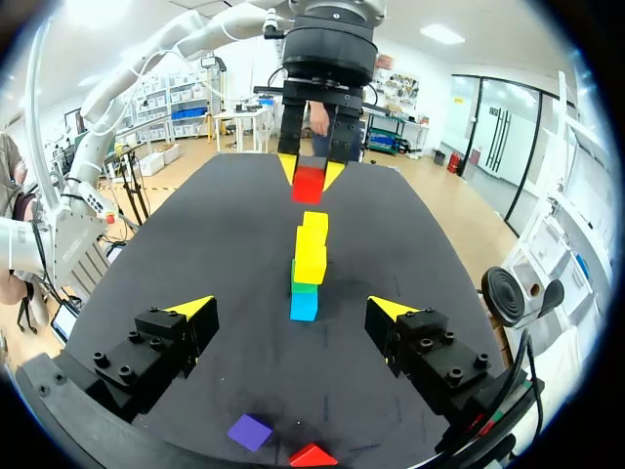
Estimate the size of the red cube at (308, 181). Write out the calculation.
Real span: about 3.9 cm
Opposite edges: (306, 202), (310, 167)
Apparent span = sqrt((310 - 306)^2 + (202 - 167)^2) = 35 px
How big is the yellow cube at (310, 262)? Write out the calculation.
Real span: about 4.0 cm
Opposite edges: (309, 284), (312, 246)
Apparent span = sqrt((312 - 309)^2 + (284 - 246)^2) = 38 px
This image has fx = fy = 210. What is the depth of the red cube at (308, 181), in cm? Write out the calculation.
Distance from the camera = focal length * real span / apparent span = 210 * 3.9 / 35 = 23.4 cm
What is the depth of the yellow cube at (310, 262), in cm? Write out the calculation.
Distance from the camera = focal length * real span / apparent span = 210 * 4.0 / 38 = 22.1 cm
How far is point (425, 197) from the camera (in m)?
2.250
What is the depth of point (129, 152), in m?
0.941
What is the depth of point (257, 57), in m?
3.025
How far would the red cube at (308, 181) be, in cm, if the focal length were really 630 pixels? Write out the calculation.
Distance from the camera = focal length * real span / apparent span = 630 * 3.9 / 35 = 70.2 cm
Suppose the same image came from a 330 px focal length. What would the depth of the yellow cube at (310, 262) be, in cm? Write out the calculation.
Distance from the camera = focal length * real span / apparent span = 330 * 4.0 / 38 = 34.7 cm
